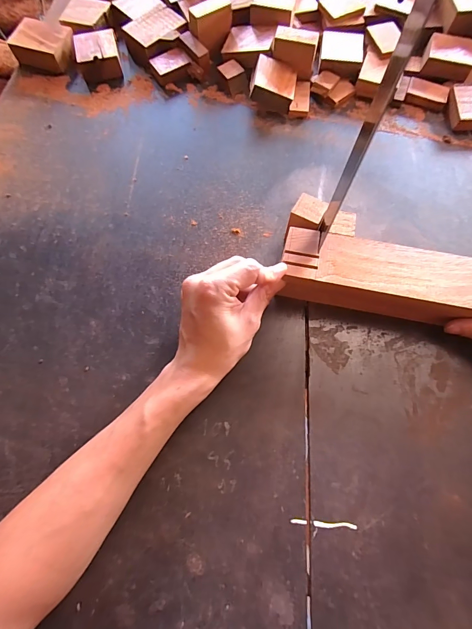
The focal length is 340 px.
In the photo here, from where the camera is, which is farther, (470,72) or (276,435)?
(470,72)

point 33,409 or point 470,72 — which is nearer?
point 33,409

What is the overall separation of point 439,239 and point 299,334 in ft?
0.671

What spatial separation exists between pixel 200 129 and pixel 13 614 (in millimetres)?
517

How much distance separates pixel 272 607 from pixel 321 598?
42 millimetres

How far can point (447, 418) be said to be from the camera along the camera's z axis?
33.3 cm

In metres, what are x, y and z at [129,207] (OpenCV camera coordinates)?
(-0.130, -0.131, 0.413)

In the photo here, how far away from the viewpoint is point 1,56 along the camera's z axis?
565 millimetres

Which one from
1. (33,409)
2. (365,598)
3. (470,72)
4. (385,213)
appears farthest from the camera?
(470,72)

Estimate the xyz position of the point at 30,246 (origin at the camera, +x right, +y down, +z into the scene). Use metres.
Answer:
(-0.239, -0.079, 0.393)

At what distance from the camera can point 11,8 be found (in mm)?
1238

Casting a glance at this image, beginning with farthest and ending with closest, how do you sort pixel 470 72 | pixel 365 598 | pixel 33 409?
pixel 470 72 → pixel 33 409 → pixel 365 598

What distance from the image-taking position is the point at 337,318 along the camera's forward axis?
36.8cm

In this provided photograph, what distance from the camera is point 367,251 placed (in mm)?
332

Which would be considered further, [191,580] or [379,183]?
[379,183]

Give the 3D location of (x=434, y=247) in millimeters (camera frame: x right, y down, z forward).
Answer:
(231, -78, 394)

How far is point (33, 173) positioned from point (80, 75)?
0.565 feet

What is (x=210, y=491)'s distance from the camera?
31.4 centimetres

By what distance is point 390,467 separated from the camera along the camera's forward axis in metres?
0.319

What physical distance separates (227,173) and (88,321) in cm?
25.0

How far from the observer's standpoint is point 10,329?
361 mm

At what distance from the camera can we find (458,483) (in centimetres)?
31.4

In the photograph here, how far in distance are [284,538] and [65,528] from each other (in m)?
0.182
